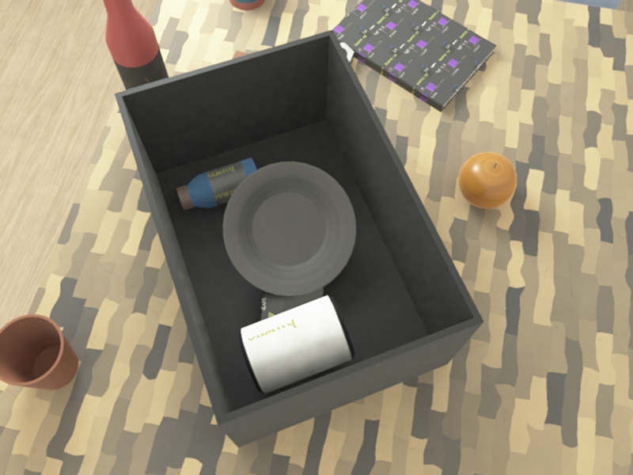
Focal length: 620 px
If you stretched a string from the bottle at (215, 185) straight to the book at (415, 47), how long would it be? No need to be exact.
15 inches.
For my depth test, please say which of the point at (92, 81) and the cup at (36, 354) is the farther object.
The point at (92, 81).
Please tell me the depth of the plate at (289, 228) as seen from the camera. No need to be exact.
30 inches.
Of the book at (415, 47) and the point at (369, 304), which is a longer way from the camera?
The book at (415, 47).
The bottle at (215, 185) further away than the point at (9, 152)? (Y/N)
N.
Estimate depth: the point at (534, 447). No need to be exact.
28 inches.
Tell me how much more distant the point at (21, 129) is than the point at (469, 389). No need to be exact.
44 inches.
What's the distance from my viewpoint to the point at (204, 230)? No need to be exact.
32 inches.
